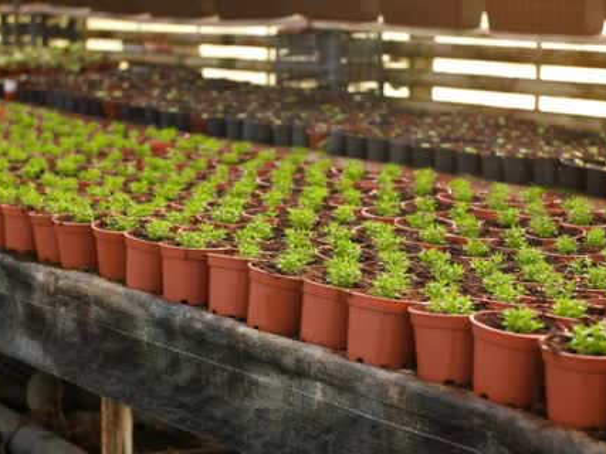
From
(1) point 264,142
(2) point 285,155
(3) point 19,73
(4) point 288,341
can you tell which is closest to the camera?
(4) point 288,341

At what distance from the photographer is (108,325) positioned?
4.23m

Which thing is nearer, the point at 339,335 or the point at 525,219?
the point at 339,335

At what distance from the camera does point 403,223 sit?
486 cm

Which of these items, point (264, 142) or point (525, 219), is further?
point (264, 142)

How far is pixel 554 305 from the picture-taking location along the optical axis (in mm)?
3278

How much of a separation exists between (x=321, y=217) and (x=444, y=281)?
149cm

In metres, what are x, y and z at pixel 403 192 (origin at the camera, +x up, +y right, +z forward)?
(0.18, 0.51, 5.67)

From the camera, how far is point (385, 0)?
28.8 feet

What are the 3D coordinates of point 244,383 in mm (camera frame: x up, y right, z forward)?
(-511, -189, 3636)

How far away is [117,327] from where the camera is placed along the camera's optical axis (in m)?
4.20

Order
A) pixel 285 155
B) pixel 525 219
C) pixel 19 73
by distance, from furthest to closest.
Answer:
pixel 19 73 > pixel 285 155 > pixel 525 219

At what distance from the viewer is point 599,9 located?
23.7ft

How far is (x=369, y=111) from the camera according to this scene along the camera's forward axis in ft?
31.2

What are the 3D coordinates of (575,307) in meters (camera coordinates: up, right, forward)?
(-0.23, 0.77, 3.16)

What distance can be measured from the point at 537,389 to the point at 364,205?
240cm

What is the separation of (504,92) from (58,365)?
6.27 meters

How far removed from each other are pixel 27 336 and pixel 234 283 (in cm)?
117

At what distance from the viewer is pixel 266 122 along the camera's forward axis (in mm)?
8821

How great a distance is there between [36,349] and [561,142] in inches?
174

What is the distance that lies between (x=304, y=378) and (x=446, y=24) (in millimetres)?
5406

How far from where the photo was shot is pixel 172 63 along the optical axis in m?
13.8

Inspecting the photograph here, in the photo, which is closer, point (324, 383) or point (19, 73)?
point (324, 383)
